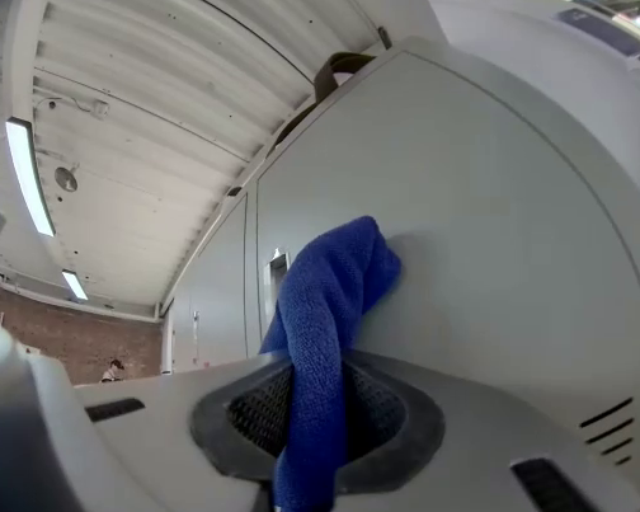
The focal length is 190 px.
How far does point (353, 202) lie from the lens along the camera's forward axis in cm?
13.9

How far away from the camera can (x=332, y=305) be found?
96mm

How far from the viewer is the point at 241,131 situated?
113.7 cm

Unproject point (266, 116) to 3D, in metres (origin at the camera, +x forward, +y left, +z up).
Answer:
(1.080, 0.358, 0.916)

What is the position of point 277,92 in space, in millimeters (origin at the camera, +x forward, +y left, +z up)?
(956, 266, 1002)

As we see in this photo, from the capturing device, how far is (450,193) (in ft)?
0.302

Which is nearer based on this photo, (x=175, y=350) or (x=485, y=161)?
(x=485, y=161)

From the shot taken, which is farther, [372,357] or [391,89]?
[391,89]

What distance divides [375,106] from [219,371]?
0.743ft

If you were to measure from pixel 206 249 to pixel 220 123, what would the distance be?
3.780 feet

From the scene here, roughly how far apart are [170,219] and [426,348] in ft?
7.402

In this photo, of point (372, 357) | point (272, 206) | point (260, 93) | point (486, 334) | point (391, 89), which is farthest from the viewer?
point (260, 93)

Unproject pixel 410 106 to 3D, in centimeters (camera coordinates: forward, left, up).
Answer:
(12.2, -7.2, 12.1)

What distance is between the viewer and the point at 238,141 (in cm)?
119.4

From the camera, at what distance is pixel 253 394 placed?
0.197 feet

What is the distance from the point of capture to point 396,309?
0.325 ft

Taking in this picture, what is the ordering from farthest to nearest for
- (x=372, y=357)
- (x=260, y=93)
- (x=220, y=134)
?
(x=220, y=134) → (x=260, y=93) → (x=372, y=357)

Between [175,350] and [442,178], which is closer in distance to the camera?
[442,178]

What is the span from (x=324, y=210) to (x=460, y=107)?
130mm

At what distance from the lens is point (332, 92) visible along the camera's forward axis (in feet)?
0.683

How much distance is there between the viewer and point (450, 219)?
0.090m

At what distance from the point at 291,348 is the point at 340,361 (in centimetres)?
2.5

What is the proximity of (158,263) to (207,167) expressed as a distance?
1861 millimetres
